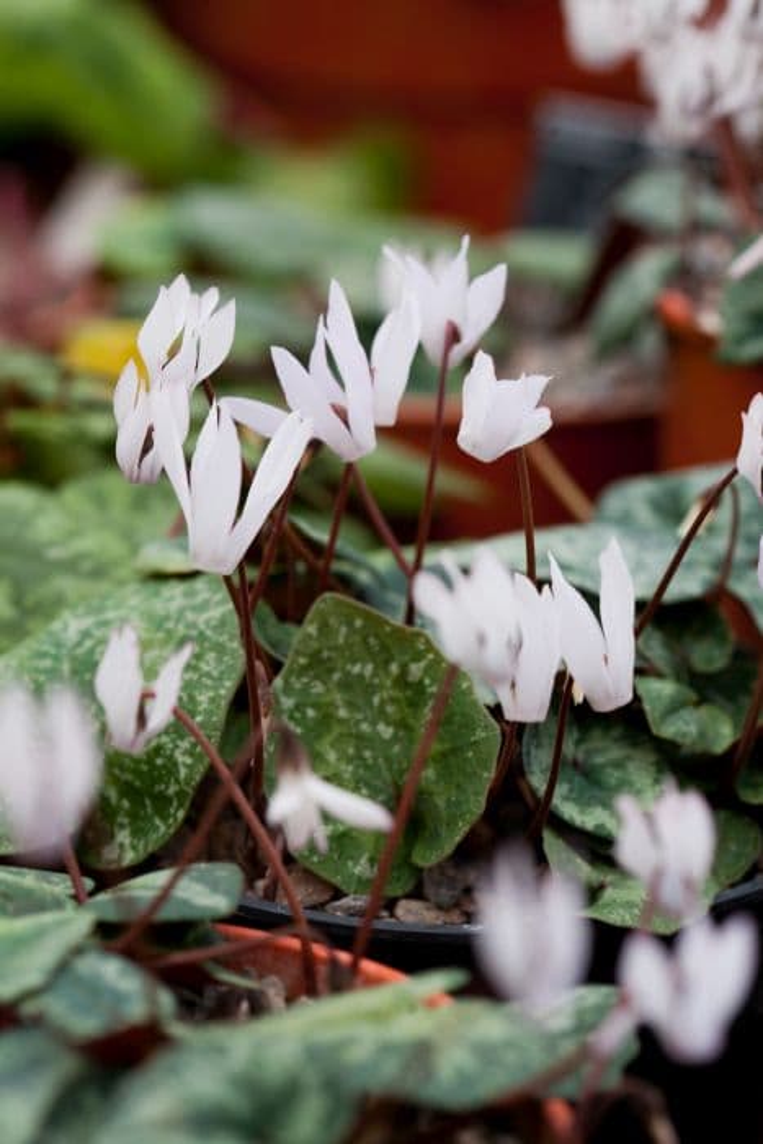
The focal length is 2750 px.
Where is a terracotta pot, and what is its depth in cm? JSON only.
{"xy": [499, 482], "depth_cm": 101.6}
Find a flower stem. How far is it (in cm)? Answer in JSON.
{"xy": [402, 814], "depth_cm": 52.7}
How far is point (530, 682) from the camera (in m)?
0.53
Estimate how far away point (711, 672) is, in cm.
68.5
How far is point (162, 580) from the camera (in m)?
0.69
